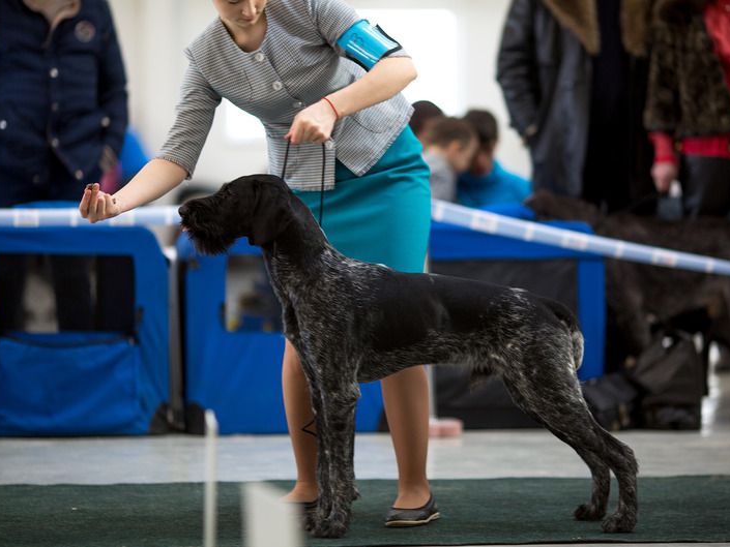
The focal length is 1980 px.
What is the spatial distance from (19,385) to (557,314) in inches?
154

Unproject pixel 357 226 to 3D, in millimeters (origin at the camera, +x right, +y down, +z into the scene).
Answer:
(-19, -124, 5277)

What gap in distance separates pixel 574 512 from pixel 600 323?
387 cm

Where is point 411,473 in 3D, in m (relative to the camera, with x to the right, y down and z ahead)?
(0.12, 0.53, 5.21)

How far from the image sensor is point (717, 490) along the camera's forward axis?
6.06 meters

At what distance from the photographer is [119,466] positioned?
707 cm

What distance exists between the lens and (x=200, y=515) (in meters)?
5.36

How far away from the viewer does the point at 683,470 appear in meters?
6.93

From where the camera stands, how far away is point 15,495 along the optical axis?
583 centimetres

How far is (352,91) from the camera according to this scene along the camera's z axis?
466 centimetres

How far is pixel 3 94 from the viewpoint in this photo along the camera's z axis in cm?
866

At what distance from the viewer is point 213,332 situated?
343 inches

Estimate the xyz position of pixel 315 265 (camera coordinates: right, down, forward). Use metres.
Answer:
(-0.12, -0.02, 4.77)

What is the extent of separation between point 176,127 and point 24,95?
358 cm

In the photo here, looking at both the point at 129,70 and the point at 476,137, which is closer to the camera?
the point at 476,137

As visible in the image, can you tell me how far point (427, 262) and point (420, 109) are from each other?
3.14 m

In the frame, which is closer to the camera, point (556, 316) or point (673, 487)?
point (556, 316)

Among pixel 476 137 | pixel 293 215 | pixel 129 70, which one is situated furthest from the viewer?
pixel 129 70

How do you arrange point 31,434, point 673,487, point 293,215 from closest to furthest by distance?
point 293,215 → point 673,487 → point 31,434

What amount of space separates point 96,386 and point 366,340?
12.9 ft

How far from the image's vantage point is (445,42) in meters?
24.7

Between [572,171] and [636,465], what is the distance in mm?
5546

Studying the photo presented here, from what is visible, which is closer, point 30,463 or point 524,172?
point 30,463
